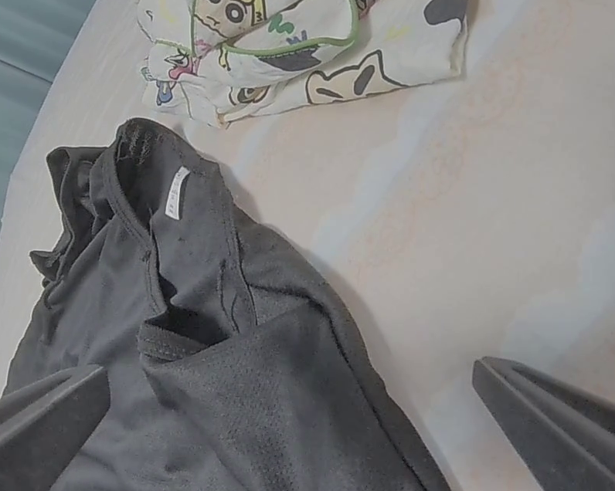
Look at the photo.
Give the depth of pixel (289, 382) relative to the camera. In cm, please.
12.5 cm
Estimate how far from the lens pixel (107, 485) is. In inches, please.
8.0 in
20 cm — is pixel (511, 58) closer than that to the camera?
yep
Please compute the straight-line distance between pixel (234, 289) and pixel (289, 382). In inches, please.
2.1 in
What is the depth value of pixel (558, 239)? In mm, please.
96 mm
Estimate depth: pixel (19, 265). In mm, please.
602 mm
